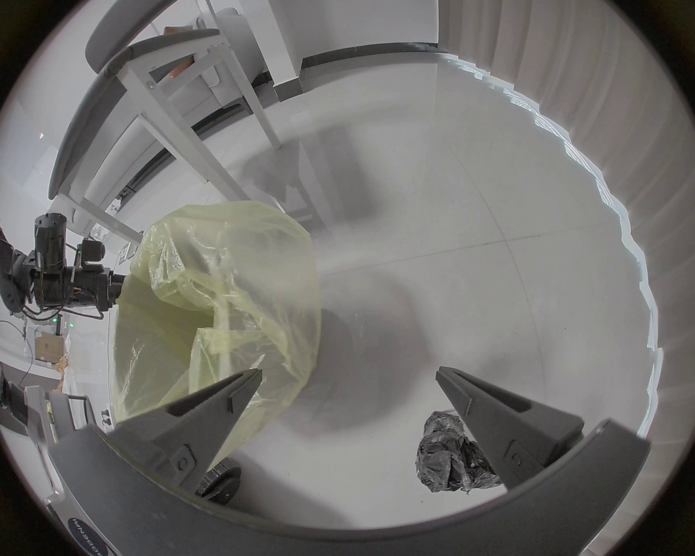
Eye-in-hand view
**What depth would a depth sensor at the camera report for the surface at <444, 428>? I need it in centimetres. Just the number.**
19.8

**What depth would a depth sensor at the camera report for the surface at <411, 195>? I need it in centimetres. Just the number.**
38.8

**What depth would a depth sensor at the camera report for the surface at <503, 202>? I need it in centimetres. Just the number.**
34.3

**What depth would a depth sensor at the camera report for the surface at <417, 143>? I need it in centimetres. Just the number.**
44.4

